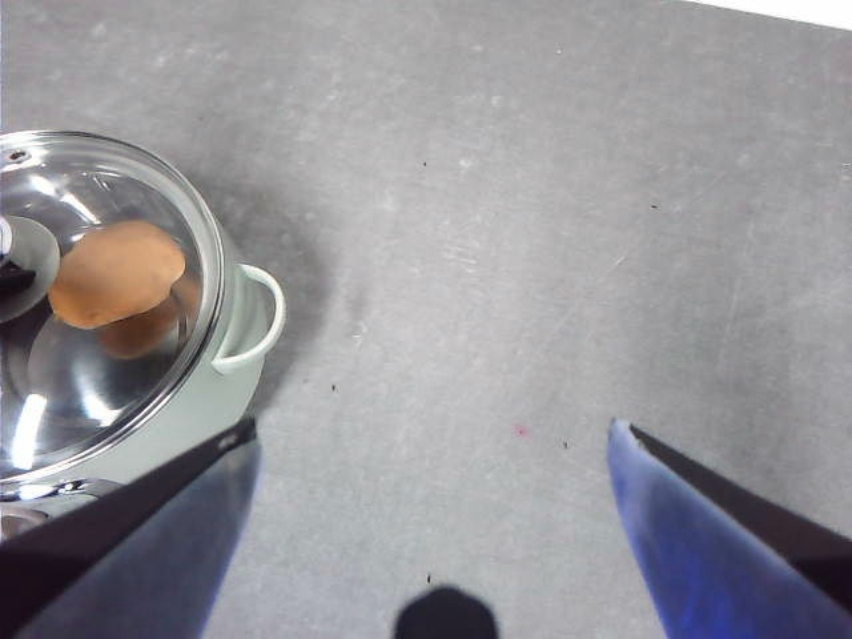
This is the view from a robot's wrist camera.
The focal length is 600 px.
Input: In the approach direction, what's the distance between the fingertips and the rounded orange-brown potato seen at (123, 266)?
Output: Roughly 11.0 inches ahead of the tips.
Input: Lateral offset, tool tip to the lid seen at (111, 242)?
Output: Approximately 8.7 inches left.
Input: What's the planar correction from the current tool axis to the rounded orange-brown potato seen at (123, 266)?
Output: Go 8.3 inches left and 1.7 inches down.
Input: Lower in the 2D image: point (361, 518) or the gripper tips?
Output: Point (361, 518) is lower in the 2D image.
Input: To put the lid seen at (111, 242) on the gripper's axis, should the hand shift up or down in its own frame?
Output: Shift down.
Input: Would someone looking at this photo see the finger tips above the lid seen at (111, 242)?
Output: No.
